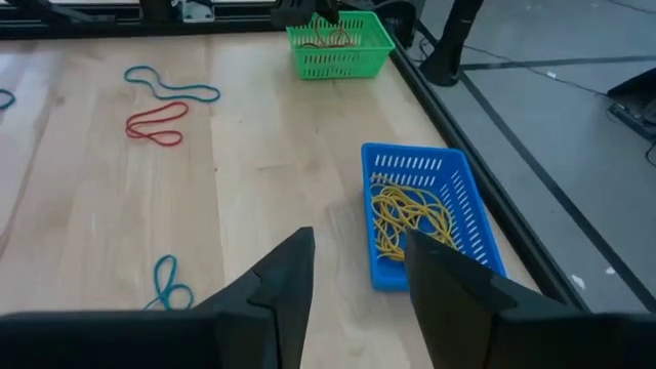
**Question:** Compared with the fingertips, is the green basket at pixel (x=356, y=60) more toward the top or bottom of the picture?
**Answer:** top

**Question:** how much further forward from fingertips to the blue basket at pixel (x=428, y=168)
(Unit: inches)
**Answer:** 10.3 inches

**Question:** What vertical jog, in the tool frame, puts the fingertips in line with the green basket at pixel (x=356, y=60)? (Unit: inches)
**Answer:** up by 2.2 inches

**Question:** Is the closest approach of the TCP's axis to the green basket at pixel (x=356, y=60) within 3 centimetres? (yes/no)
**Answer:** no

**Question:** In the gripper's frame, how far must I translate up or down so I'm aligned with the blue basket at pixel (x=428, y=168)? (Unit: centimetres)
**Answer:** down by 5.7 centimetres

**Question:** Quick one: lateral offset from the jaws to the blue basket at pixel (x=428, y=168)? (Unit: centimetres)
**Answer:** right by 10.1 centimetres

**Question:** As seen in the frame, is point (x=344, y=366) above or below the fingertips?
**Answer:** below

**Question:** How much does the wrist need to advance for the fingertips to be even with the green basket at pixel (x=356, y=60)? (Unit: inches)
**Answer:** 16.8 inches

